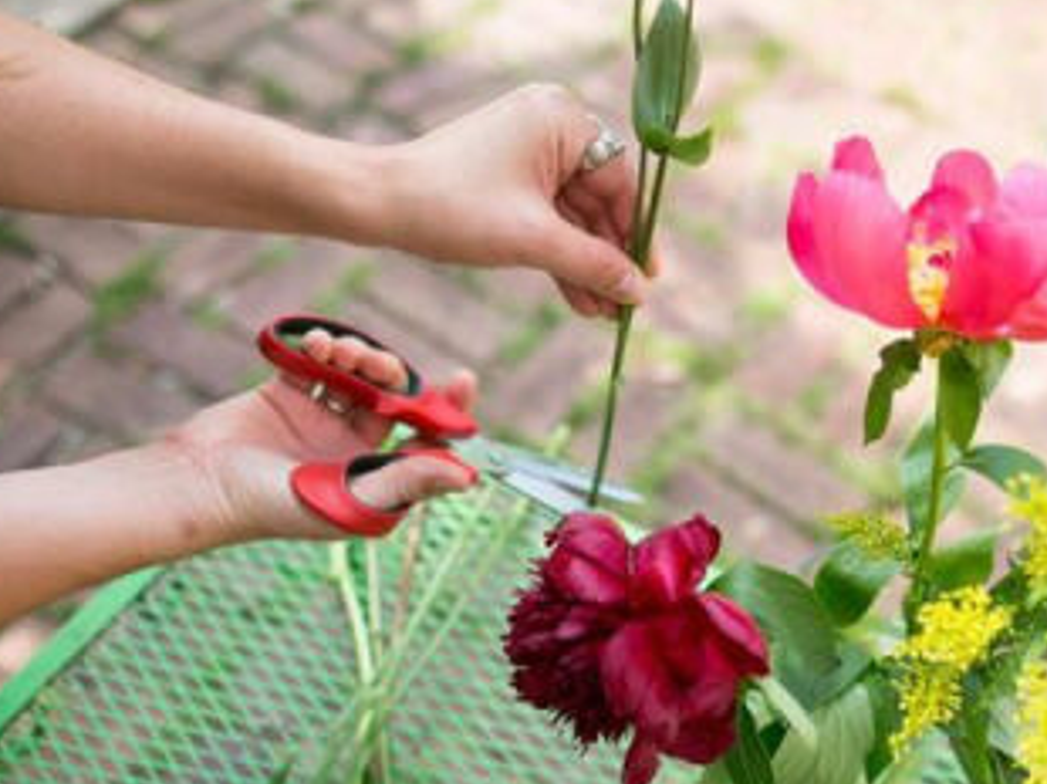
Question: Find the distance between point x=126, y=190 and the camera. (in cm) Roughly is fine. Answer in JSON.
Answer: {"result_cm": 98}

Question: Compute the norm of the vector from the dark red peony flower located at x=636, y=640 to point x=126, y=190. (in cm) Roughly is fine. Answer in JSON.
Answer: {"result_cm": 48}

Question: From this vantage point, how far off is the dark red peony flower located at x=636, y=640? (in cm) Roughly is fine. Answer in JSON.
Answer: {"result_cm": 63}

